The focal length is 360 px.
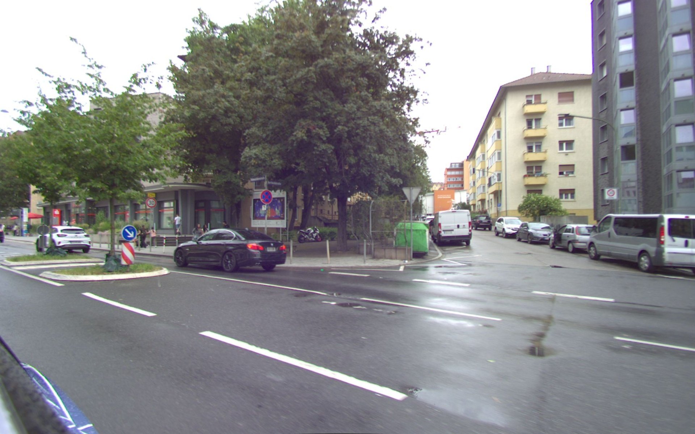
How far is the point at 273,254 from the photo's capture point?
37.5 ft

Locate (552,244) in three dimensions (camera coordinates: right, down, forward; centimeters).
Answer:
(1193, 159, 2047)

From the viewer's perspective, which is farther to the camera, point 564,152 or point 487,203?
point 487,203

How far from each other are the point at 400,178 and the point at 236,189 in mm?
10422

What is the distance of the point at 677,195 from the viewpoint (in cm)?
2087

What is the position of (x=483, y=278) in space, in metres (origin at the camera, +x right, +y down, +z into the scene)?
(3.98, 1.71, 10.16)

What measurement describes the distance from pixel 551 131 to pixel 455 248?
32.7 metres

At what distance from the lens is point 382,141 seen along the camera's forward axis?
19174mm

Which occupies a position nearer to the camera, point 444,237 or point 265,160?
point 265,160

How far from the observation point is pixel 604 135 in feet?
102

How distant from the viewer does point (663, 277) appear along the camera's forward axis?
11.3 m

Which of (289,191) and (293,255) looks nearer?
(293,255)

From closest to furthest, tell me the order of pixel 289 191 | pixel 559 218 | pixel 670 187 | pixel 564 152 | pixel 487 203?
pixel 289 191
pixel 670 187
pixel 559 218
pixel 564 152
pixel 487 203

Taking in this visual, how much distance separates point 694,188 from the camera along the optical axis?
807 inches

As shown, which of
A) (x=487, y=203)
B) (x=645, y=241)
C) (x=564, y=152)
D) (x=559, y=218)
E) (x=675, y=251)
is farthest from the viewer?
(x=487, y=203)

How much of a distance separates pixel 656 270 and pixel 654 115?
715 inches

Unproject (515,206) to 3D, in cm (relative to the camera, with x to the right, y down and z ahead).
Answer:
(2207, -119, 4599)

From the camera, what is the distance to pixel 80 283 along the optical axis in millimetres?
9086

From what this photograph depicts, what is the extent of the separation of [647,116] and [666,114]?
1.72 m

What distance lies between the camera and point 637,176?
85.2 ft

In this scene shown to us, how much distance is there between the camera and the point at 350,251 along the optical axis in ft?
64.3

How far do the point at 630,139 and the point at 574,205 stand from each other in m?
20.0

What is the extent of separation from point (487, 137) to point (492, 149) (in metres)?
5.30
